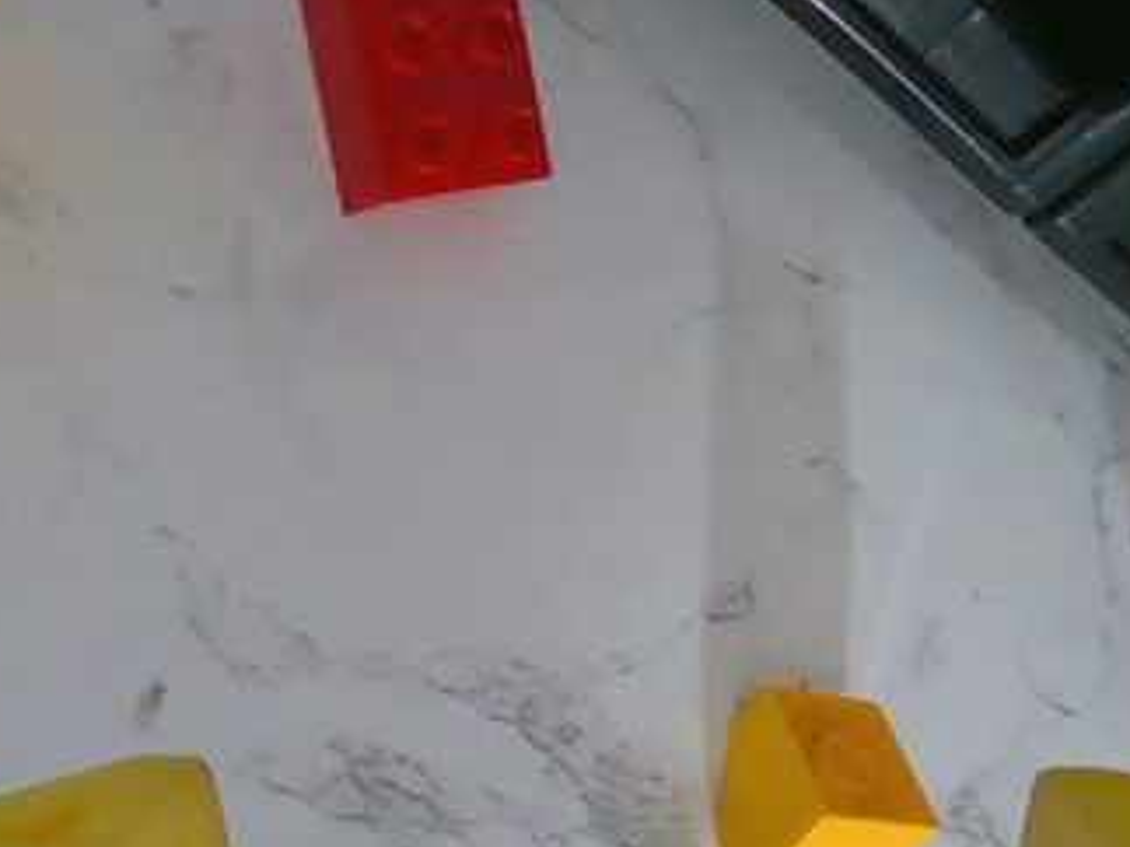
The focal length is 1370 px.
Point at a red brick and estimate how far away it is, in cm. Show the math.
Position in the image: (421, 50)
Edge pixels: (313, 65), (522, 25)
Size in pixels = sqrt((522 - 313)**2 + (65 - 25)**2) = 213 px
Real size ~ 3.5 cm
Distance = focal length * real size / size in pixels = 1370 * 3.5 / 213 = 22.5 cm
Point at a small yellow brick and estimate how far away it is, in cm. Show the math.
Position in the image: (823, 799)
Edge pixels: (720, 792), (933, 807)
Size in pixels = sqrt((933 - 720)**2 + (807 - 792)**2) = 214 px
Real size ~ 4.2 cm
Distance = focal length * real size / size in pixels = 1370 * 4.2 / 214 = 26.9 cm
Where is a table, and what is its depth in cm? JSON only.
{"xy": [22, 554], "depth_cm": 20.6}
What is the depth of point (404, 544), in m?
0.240
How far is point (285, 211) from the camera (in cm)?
22.9
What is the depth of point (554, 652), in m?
0.257
